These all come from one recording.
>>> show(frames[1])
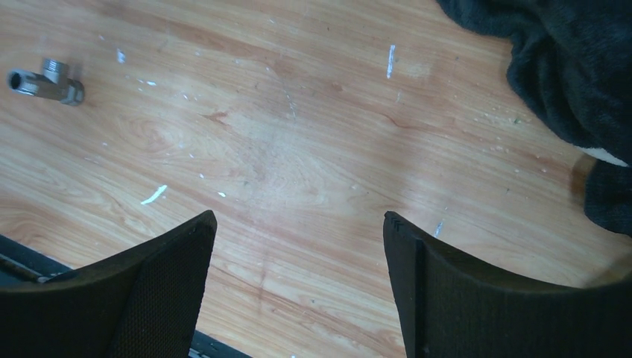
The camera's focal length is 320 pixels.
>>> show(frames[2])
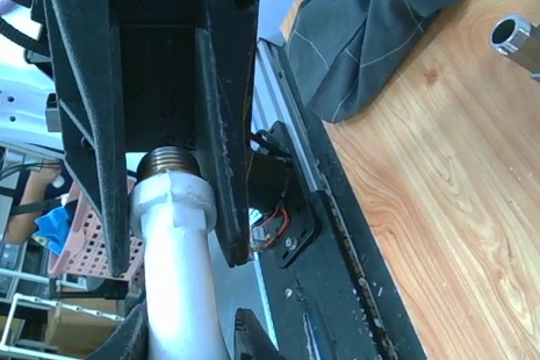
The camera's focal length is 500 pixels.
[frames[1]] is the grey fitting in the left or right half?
Left
